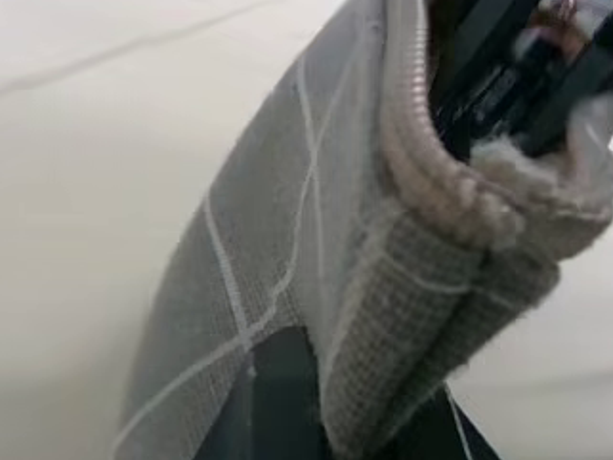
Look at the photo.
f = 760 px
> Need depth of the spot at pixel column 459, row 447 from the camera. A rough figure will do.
7 centimeters
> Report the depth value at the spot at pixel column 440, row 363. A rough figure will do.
6 centimeters
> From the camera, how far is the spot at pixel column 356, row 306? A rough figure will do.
6 centimeters
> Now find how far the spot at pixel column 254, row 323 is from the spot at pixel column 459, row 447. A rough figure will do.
5 centimeters
